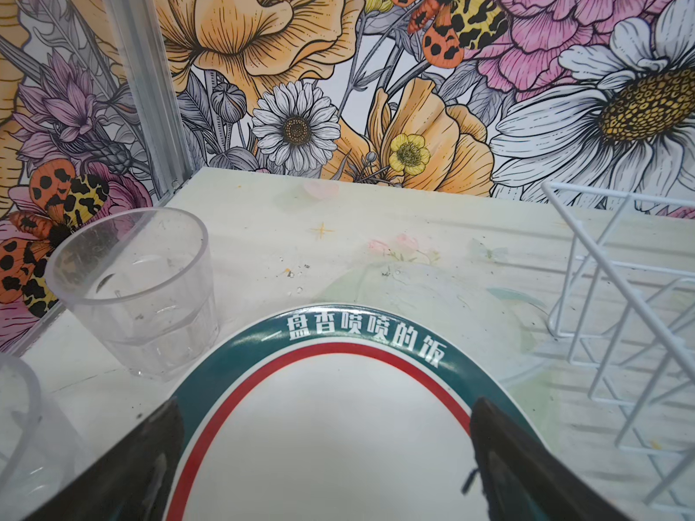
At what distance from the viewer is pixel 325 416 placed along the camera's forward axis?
17.2 cm

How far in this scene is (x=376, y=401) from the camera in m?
0.18

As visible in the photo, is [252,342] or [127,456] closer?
[127,456]

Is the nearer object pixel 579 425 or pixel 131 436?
pixel 131 436

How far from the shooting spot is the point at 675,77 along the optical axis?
1.199ft

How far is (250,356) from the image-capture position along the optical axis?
175 millimetres

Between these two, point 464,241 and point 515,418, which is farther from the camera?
point 464,241

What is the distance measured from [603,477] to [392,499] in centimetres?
13.9

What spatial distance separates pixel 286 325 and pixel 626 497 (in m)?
0.22

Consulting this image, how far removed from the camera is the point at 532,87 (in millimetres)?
376

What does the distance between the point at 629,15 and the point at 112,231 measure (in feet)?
1.77

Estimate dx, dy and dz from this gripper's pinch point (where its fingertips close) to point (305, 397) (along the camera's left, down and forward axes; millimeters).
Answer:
(18, 28, 79)

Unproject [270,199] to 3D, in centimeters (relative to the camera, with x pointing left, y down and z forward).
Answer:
(10.5, -7.8, 38.6)

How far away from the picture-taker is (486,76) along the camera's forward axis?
1.215 ft

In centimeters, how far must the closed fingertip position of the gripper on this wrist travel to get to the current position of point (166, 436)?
4.6

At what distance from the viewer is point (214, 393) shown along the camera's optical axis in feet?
0.52

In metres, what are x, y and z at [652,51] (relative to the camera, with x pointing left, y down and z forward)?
(-0.345, -0.222, 0.351)

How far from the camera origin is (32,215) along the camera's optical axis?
0.831 ft

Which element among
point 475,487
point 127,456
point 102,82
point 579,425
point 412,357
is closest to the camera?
point 127,456

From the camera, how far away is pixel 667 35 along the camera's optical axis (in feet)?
1.12

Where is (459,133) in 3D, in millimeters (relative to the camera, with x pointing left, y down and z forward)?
(-154, -166, 414)

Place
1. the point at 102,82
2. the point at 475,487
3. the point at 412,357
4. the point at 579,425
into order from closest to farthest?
1. the point at 475,487
2. the point at 412,357
3. the point at 579,425
4. the point at 102,82

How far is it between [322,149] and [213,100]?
16.6cm

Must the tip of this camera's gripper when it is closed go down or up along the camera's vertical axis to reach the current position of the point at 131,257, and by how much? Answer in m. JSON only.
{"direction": "up", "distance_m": 0.050}

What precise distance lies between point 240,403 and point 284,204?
262mm

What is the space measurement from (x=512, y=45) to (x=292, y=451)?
444 mm

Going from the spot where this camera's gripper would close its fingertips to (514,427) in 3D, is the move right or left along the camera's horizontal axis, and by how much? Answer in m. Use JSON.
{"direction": "right", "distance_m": 0.052}
